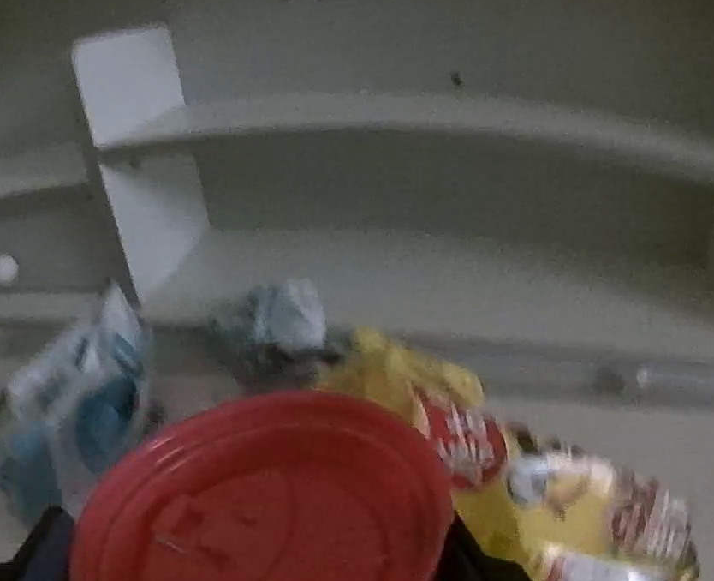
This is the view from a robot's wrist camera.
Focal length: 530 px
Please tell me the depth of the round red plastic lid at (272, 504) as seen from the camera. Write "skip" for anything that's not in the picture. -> Depth: 4.2in.
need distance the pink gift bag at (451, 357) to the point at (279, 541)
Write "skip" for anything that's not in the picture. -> skip
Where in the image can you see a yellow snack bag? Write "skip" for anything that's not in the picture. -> (589, 504)
